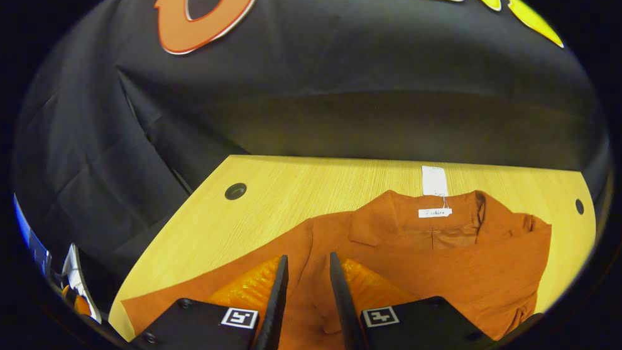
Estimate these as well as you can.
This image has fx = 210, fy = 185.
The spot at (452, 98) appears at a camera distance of 22.9 cm.
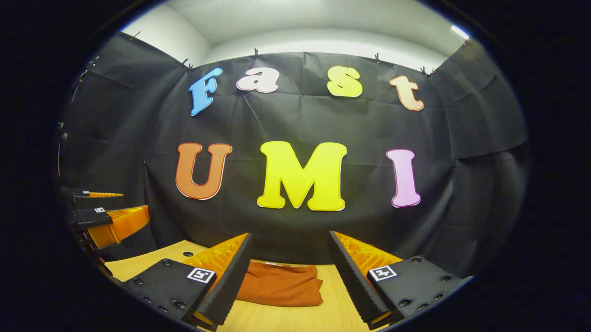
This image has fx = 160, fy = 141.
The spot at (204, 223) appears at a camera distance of 62.4 cm.
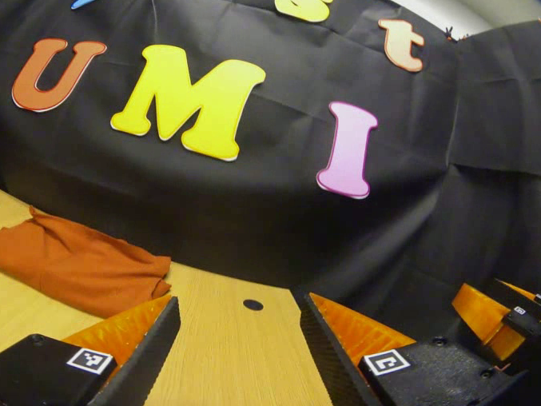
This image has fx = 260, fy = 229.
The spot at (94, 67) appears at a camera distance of 50.7 cm.
